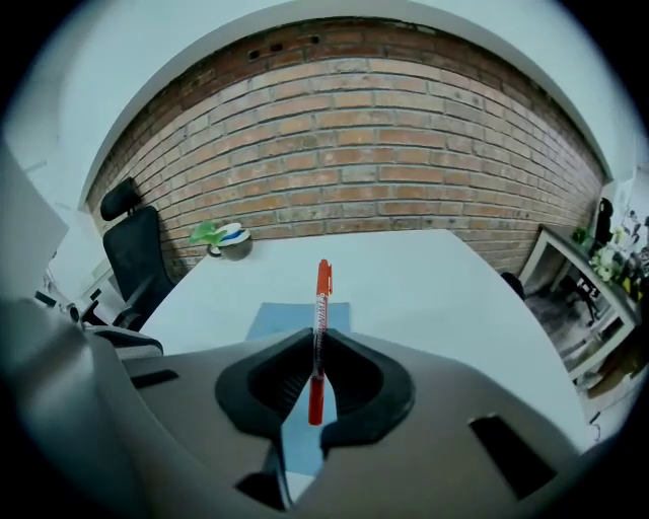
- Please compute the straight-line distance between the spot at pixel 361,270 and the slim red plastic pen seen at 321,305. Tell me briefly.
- That's roughly 19.6 cm.
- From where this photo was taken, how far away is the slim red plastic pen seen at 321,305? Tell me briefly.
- 13.5 cm, roughly.
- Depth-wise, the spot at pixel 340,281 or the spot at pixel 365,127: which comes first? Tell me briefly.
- The spot at pixel 340,281 is nearer the lens.
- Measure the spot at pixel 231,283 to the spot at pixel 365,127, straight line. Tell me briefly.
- 56.7 cm or so.
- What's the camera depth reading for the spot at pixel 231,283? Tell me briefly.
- Depth: 32.2 cm.
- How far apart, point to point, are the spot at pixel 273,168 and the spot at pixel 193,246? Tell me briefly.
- Just about 60.8 cm.
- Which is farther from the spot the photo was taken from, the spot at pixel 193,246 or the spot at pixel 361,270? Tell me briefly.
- The spot at pixel 193,246 is farther.
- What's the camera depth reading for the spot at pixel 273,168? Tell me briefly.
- 46.3 cm from the camera.
